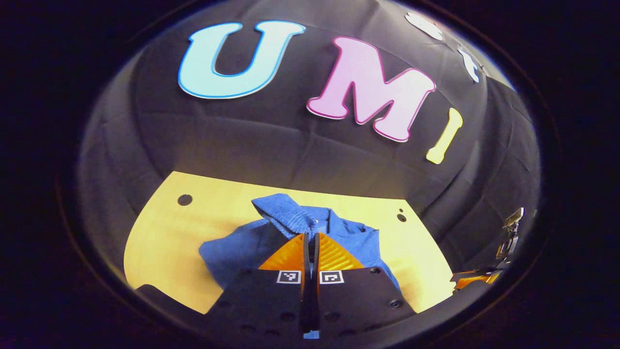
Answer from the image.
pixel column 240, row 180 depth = 20.1in
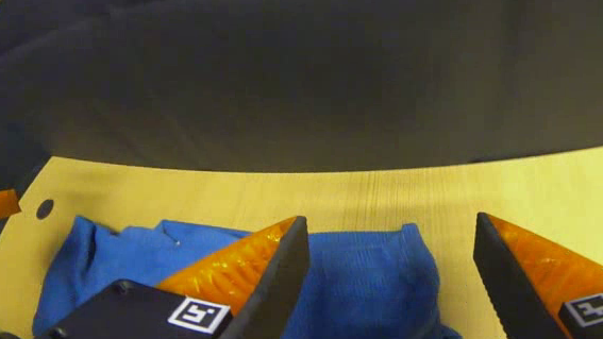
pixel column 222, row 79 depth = 11.3in
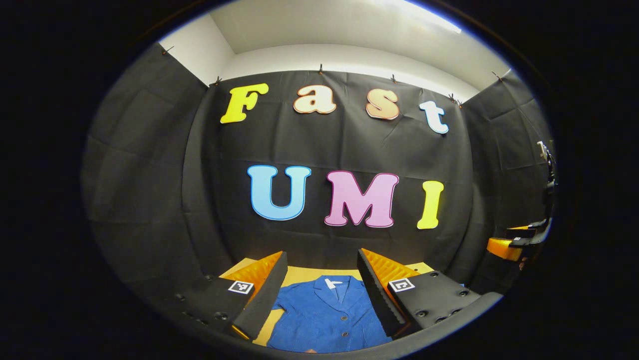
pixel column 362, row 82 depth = 30.1in
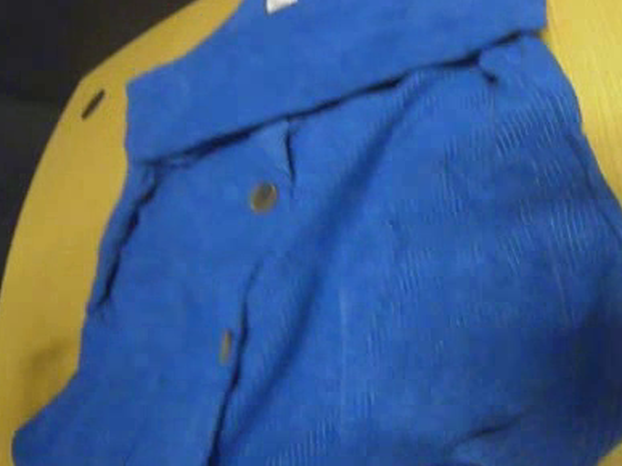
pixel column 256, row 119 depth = 15.0in
